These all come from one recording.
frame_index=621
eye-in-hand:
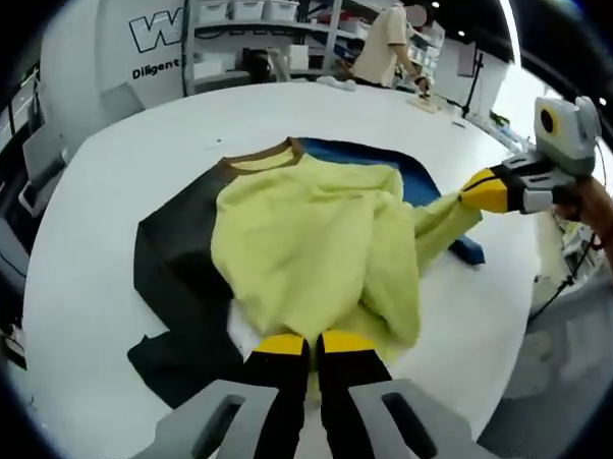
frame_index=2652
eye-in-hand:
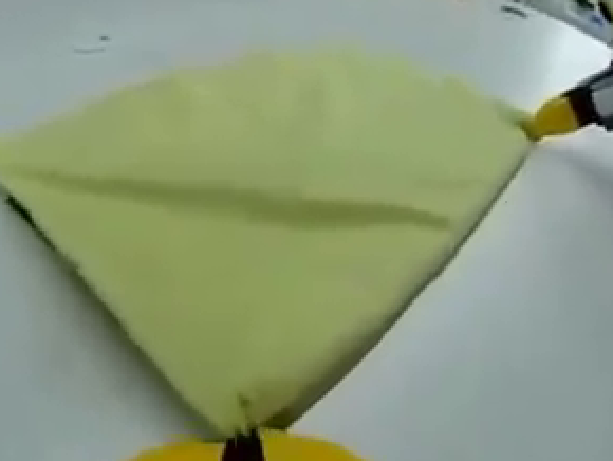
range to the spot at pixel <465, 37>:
63 centimetres
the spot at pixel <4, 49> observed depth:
34 centimetres
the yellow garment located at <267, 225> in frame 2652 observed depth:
19 centimetres
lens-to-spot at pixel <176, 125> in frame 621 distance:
44 centimetres
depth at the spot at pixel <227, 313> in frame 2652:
15 centimetres
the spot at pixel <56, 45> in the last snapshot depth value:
36 centimetres
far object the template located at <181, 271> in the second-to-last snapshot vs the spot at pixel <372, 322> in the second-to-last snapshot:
the template located at <181, 271> in the second-to-last snapshot
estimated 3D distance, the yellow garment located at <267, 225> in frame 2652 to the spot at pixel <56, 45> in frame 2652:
33 centimetres
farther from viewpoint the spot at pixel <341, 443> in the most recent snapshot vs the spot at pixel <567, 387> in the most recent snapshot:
the spot at pixel <567, 387> in the most recent snapshot
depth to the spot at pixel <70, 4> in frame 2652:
49 centimetres
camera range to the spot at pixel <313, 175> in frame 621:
30 centimetres
